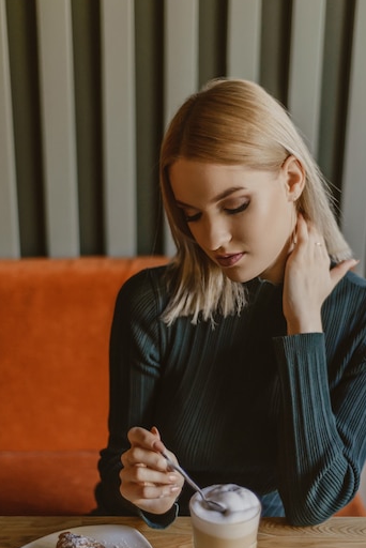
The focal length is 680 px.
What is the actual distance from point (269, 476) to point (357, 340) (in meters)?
0.31

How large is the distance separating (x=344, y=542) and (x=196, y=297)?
0.48 meters

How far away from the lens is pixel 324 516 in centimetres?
100

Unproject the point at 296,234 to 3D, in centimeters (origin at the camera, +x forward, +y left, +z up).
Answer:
(118, -20, 7)

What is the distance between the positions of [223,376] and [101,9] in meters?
1.09

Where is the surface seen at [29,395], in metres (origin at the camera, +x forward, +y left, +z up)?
(1.85, 0.42, -0.33)

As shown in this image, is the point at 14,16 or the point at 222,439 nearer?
the point at 222,439

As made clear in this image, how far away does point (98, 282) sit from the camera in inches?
71.4

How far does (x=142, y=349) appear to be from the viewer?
1.22 meters

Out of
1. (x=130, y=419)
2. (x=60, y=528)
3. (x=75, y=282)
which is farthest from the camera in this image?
(x=75, y=282)

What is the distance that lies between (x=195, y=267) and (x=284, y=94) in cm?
88

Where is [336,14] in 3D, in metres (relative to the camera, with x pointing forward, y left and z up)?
(1.88, -0.42, 0.71)

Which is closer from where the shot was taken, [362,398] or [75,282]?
[362,398]

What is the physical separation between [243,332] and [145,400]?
0.72ft

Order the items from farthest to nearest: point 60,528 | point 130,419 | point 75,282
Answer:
point 75,282 → point 130,419 → point 60,528

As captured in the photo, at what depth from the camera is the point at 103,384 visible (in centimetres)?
185

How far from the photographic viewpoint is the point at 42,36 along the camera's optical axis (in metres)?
1.81

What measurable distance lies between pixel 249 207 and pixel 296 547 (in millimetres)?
506

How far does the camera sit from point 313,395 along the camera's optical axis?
105 centimetres

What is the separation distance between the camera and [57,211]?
1.94 metres

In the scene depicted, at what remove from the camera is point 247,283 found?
1239 mm

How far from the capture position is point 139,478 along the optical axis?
94cm

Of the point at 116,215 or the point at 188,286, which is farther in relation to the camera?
the point at 116,215
